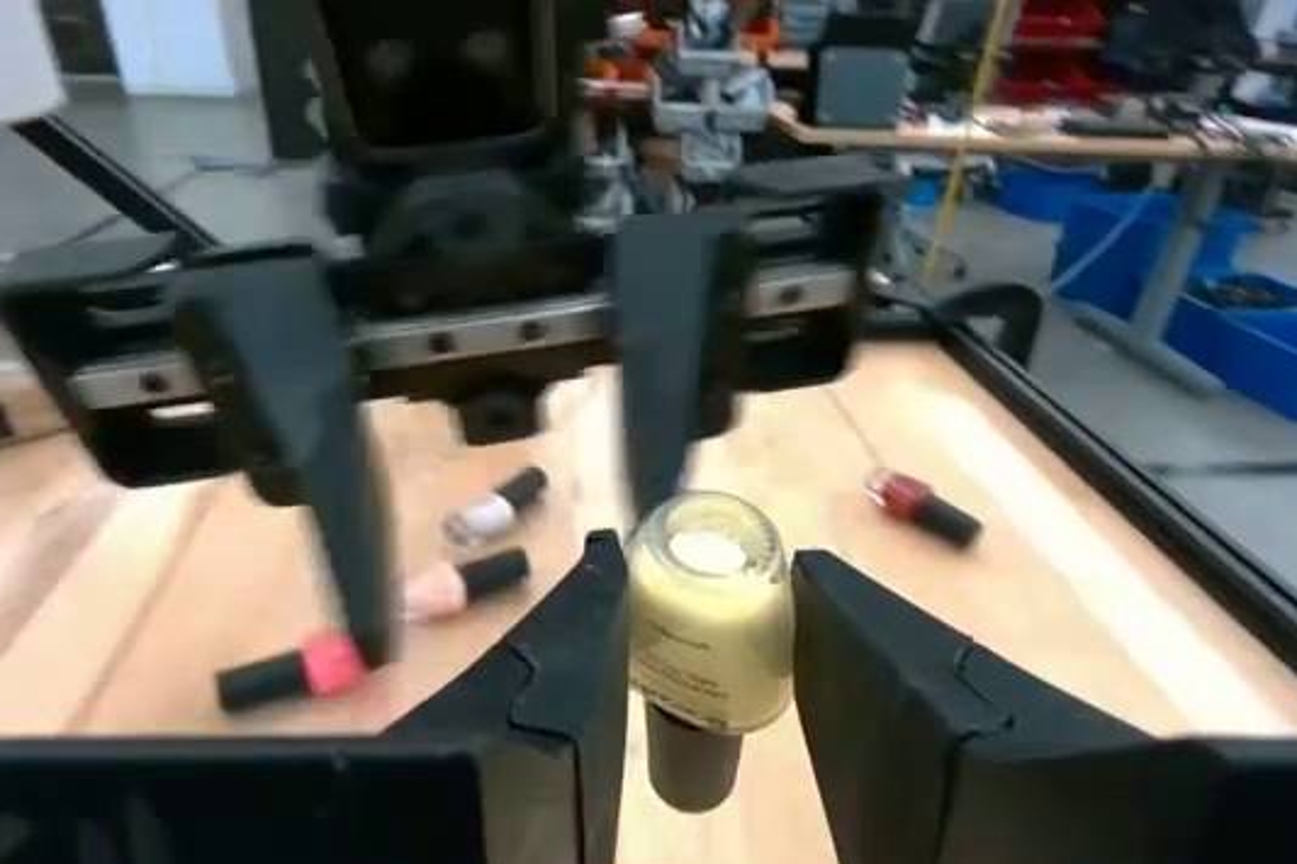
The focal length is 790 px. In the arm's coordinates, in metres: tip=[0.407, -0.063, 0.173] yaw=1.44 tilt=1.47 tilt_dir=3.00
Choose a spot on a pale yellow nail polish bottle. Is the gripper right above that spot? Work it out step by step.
Pale yellow nail polish bottle: at (699, 585)
Going straight down, the gripper lands at: (702, 576)
Gap right in the image ≈ -0.002 m
Gap up in the image ≈ -0.013 m
Image right, in the arm's axes = (cos(yaw), sin(yaw)) = (cos(1.44), sin(1.44)) = (0.130, 0.991)
Image up, in the arm's axes = (-sin(yaw), cos(yaw)) = (-0.991, 0.130)
Move = gap right × image right + gap up × image up = -0.002 × (0.130, 0.991) + (-0.013) × (-0.991, 0.130) = (0.013, -0.004) m
Goal = tip + move = (0.407, -0.063) + (0.013, -0.004) = (0.420, -0.067) m
Distance to move = √(0.013² + (-0.004)²) = 0.014 m
Lined up (within 0.02 m)? 0.014 < 0.02, so yes
